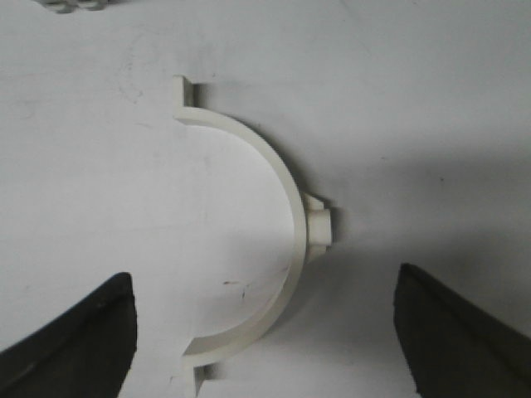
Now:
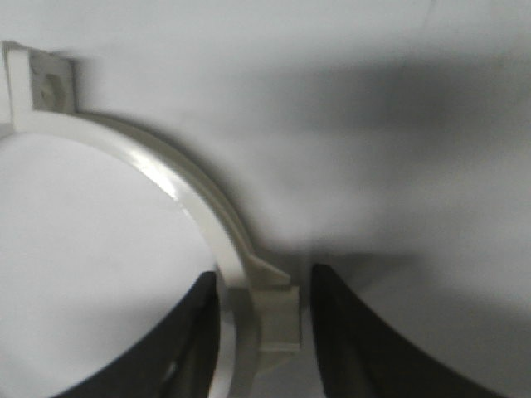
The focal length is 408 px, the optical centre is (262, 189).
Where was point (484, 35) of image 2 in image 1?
out of view
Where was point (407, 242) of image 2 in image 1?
out of view
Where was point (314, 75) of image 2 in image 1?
out of view
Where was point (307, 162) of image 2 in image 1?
out of view
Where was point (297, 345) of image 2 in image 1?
moved
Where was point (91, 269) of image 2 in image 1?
out of view
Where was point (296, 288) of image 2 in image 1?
moved
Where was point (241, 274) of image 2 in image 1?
moved
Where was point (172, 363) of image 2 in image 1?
on the gripper
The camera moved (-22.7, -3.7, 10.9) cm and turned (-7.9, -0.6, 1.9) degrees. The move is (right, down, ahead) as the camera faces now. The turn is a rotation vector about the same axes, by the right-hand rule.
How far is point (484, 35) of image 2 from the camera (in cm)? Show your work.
Match in image 1: out of view, so can't triangulate
Depth ≈ 11.0 cm
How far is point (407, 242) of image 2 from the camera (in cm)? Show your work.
Match in image 1: out of view, so can't triangulate
Depth ≈ 11.9 cm
